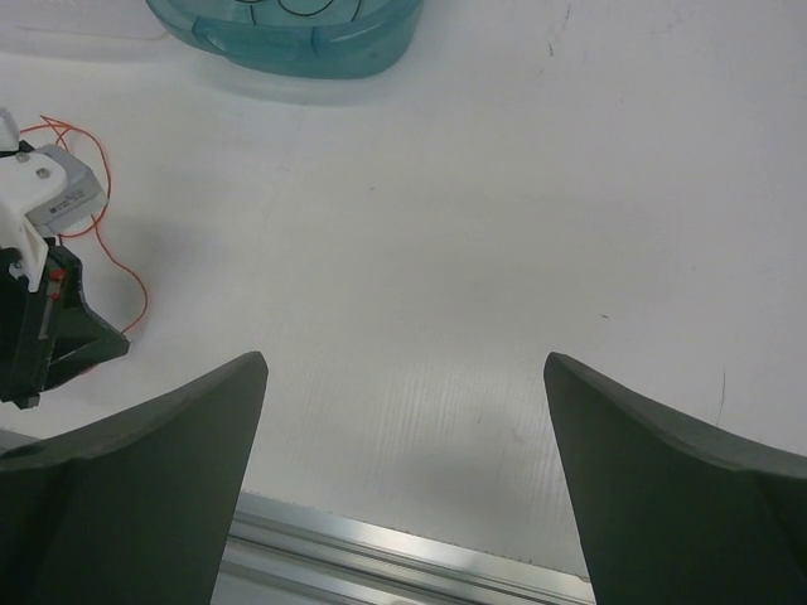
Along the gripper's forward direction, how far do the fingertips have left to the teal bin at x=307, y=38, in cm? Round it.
approx. 31 cm

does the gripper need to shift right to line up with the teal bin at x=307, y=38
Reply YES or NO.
NO

